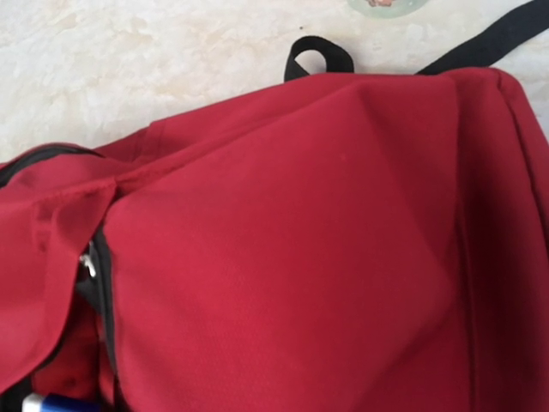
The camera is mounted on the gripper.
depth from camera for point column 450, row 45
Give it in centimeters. around 29.2cm
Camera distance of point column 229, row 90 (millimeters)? around 336mm
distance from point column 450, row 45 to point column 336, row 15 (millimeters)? around 94mm
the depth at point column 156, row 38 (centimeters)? around 38.6cm
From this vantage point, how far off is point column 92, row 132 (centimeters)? around 36.7cm
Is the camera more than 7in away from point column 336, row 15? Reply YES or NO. YES
